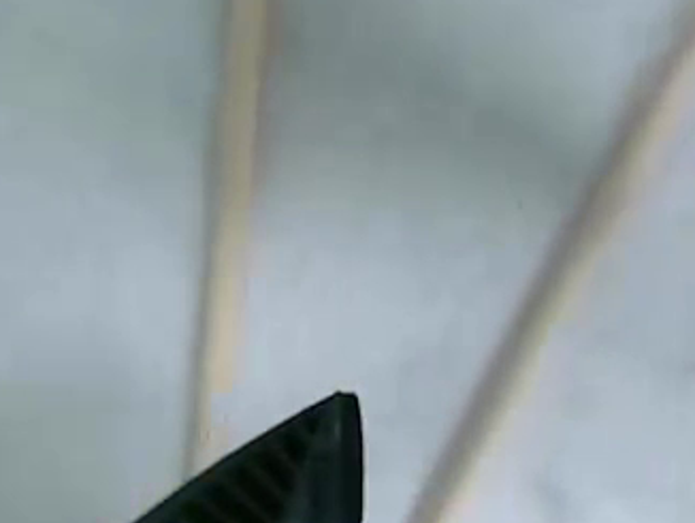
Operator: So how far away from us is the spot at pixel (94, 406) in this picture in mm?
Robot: 174 millimetres.
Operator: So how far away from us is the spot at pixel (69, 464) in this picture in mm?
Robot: 175 millimetres.
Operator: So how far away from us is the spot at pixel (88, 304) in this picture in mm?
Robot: 172 millimetres.
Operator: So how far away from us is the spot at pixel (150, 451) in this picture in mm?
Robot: 174 millimetres.
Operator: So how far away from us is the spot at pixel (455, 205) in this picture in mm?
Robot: 167 millimetres.
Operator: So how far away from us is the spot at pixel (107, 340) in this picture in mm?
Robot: 172 millimetres.
